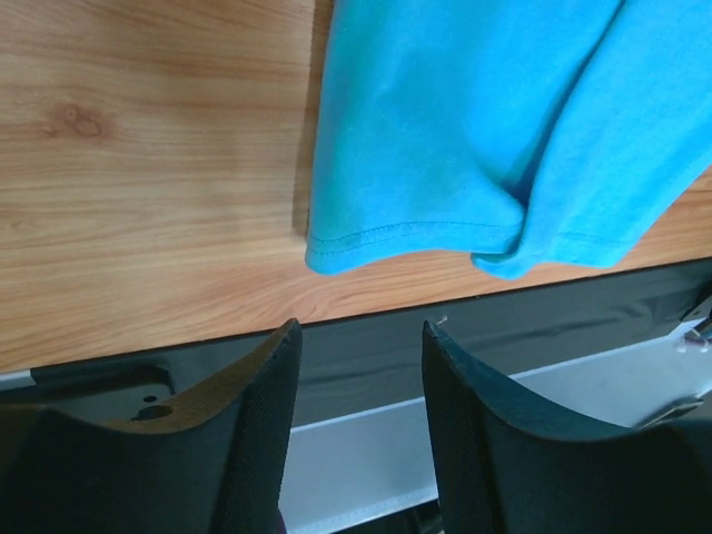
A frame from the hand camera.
Query: 20 centimetres — is pixel (468, 471) closer than that to the camera? Yes or no?
Result: Yes.
Query: 20 centimetres — is pixel (376, 369) closer than that to the camera? Yes or no?
Result: No.
Query: 7.8 centimetres — is pixel (122, 219) closer than that to the camera? Yes or no?
Result: No.
Query: 30 centimetres — is pixel (111, 220) closer than that to the camera? Yes or no?
Result: Yes.
Query: 10 centimetres — is pixel (193, 295) closer than that to the camera? Yes or no?
Result: No.
Query: 31 centimetres — is pixel (574, 217) closer than that to the camera? Yes or no?
Result: Yes.
Query: Pixel (111, 220) and pixel (193, 295): distance in centimetres? Digits only.
Result: 4.9
Query: Estimate depth: pixel (117, 62). Use centimetres. Digits only.
Result: 11.0
